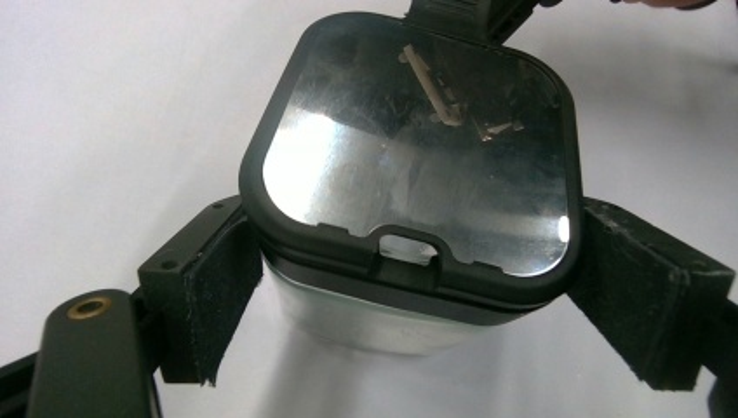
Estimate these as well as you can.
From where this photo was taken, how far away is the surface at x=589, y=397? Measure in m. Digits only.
0.150

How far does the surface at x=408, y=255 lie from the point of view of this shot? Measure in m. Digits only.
0.071

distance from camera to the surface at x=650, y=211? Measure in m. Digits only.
0.194

